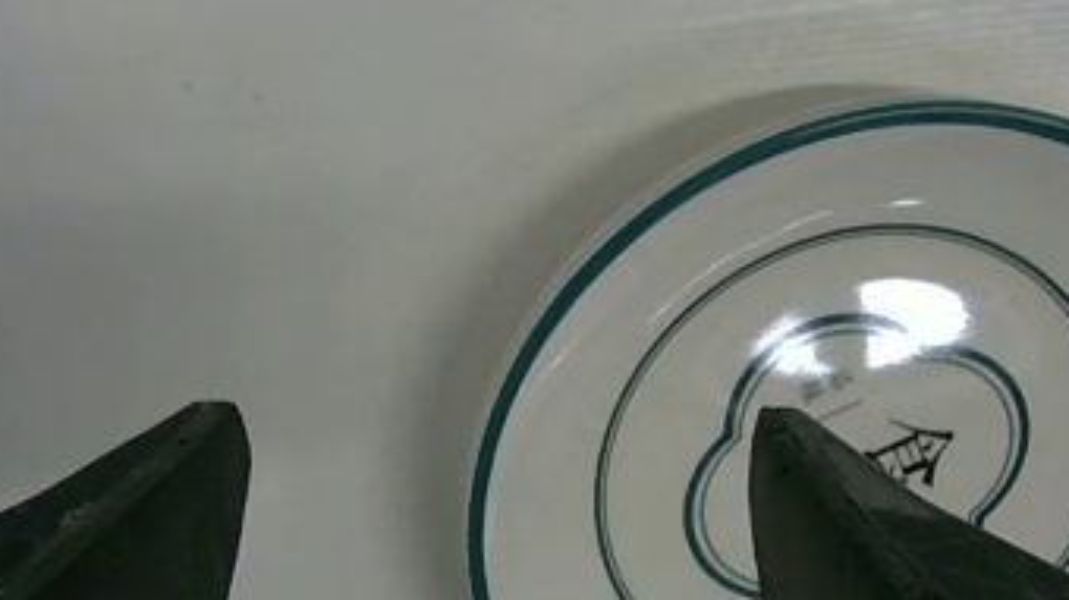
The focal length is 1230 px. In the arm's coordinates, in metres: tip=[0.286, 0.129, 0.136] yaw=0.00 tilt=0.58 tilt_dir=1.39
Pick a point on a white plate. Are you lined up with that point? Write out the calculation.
White plate: pixel (988, 290)
Where the gripper would land: (448, 192)
Offset right in the image ≈ 0.124 m
Offset up in the image ≈ -0.026 m
Image right, in the arm's axes = (cos(yaw), sin(yaw)) = (cos(0.00), sin(0.00)) = (1.000, 0.000)
Image up, in the arm's axes = (-sin(yaw), cos(yaw)) = (0.000, 1.000)
Move = offset right × image right + offset up × image up = 0.124 × (1.000, 0.000) + (-0.026) × (0.000, 1.000) = (0.124, -0.026) m
Goal = tip + move = (0.286, 0.129) + (0.124, -0.026) = (0.410, 0.103) m
Length of the move = √(0.124² + (-0.026)²) = 0.127 m
Lined up (within 0.02 m)? 0.127 ≥ 0.02, so no
